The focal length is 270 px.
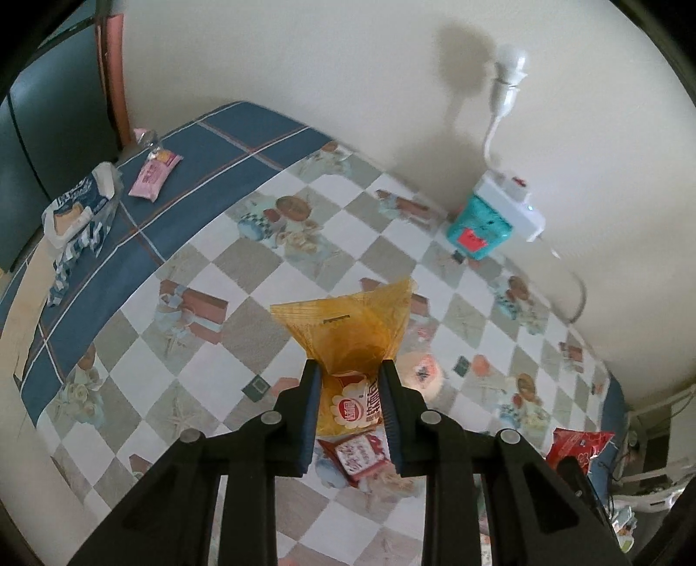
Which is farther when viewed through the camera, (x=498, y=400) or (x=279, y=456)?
(x=498, y=400)

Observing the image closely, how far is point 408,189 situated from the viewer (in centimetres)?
43.0

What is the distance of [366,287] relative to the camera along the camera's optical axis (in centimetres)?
32.5

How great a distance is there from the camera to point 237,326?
0.265m

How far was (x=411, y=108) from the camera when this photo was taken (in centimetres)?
33.5

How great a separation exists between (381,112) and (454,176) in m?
0.163

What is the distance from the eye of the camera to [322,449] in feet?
0.723

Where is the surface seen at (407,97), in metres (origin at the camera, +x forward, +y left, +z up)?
(0.324, -0.095, 0.316)

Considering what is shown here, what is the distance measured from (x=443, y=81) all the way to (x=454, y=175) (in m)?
0.162

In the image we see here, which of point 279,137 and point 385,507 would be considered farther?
point 279,137

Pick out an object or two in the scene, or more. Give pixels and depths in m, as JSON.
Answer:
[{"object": "worktop cloth", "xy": [304, 243], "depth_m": 0.330}, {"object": "small pink wrapper", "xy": [155, 173], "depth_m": 0.287}]

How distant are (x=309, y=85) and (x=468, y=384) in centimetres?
56.3

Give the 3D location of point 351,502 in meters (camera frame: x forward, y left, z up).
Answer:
(0.215, -0.005, -0.207)

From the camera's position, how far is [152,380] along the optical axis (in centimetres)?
21.5

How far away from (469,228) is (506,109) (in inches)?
7.41

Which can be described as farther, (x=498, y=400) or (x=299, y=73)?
(x=299, y=73)

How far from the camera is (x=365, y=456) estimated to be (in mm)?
218

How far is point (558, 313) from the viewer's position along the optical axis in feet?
1.336
